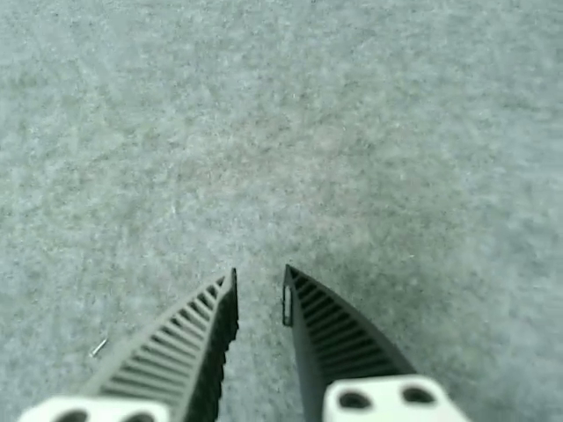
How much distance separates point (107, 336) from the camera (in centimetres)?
16.4

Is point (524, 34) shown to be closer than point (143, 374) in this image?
No

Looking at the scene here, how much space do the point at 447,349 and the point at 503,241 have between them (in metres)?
0.054

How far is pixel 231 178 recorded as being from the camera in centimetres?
19.3

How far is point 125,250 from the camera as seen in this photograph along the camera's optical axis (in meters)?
0.179

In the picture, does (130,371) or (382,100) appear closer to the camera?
(130,371)

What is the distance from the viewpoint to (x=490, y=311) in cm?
16.7

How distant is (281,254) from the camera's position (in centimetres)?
17.7

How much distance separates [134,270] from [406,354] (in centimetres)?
11.9

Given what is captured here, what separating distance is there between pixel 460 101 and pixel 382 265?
93mm

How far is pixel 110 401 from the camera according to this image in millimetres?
71

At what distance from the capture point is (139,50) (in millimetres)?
229

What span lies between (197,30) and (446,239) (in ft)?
0.583

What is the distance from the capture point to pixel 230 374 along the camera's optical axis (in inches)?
6.21

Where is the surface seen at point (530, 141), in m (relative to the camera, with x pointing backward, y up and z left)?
(-0.190, 0.031, -0.122)

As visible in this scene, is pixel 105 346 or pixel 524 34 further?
pixel 524 34

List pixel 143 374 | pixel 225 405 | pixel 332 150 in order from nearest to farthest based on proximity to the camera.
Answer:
pixel 143 374 < pixel 225 405 < pixel 332 150

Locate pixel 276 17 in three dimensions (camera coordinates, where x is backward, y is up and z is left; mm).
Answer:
(-238, 112, -2)

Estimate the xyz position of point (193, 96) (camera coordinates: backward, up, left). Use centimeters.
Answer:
(-21.5, 5.9, 4.3)

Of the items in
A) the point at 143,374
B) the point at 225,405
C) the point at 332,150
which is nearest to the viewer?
the point at 143,374

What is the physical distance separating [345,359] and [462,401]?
0.100 metres

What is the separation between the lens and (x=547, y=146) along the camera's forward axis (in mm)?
189
